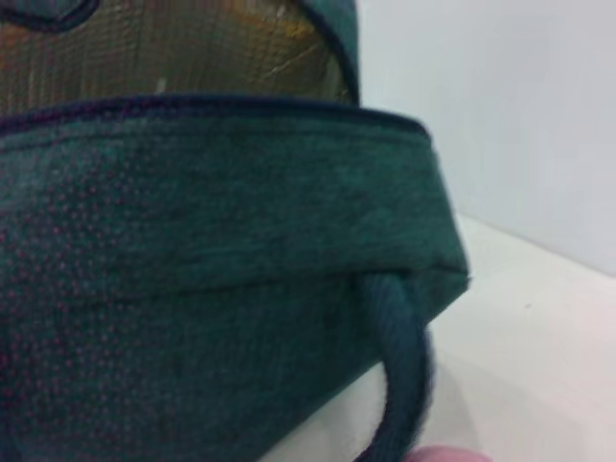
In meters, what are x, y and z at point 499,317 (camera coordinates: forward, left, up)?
(0.362, -0.114, -0.052)

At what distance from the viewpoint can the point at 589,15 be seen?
0.40m

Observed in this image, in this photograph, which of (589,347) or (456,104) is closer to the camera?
(589,347)

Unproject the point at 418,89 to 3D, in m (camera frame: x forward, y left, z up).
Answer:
(0.541, -0.096, 0.134)

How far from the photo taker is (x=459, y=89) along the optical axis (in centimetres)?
50.3

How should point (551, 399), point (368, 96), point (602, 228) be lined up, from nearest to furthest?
1. point (551, 399)
2. point (602, 228)
3. point (368, 96)

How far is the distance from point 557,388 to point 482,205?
24.1 cm

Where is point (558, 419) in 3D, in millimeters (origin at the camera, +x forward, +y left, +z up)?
(276, -114, -87)

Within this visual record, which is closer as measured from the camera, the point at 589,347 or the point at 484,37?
the point at 589,347

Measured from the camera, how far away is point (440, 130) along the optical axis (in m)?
0.53

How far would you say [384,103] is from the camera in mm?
583

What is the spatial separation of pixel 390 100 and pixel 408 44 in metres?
0.06

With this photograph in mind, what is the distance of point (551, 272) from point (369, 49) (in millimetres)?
287

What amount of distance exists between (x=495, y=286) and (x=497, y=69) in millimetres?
182

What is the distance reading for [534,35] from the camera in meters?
0.43

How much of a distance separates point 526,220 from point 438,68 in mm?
153

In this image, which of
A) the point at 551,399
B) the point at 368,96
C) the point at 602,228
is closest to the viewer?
the point at 551,399

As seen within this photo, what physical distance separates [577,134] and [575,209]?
2.24 inches

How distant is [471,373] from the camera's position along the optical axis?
12.02 inches

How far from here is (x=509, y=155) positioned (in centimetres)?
48.0

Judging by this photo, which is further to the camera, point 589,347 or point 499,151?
point 499,151

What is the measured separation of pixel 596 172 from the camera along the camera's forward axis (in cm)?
42.4

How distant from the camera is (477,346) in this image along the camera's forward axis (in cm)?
32.9
